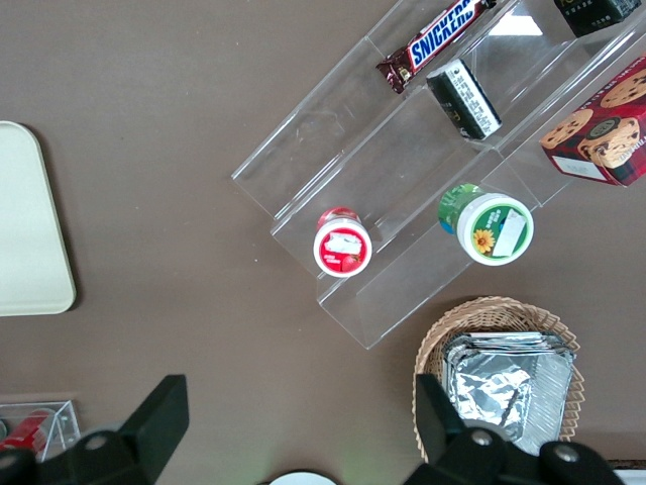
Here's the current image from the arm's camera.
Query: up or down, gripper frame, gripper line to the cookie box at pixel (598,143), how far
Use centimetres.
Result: 10.9 cm up
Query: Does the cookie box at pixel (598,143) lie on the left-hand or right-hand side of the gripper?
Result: Right
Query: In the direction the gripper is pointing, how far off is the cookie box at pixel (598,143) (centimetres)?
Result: 14.6 cm
